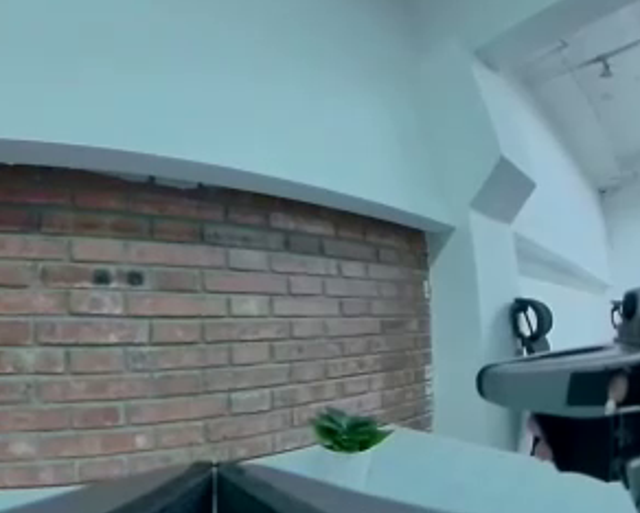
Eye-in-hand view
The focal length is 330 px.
- How far does the camera sit from pixel [49, 204] in inches? No need to be exact.
- 21in
- Looking at this photo, what's the depth of pixel [196, 231] in inches? No need to be exact.
- 29in
- depth check: pixel [288, 448] vs pixel [481, 329], which is farther
- Pixel [481, 329]
- Give me the range from the camera to pixel [347, 395]. Measure in inches. No need to be exact.
- 37in
- Pick the nearer of pixel [476, 185] and pixel [126, 226].
- Pixel [126, 226]
- How much distance lies between pixel [126, 226] and pixel [49, 204], point to point in inches? No need to be exact.
- 7in
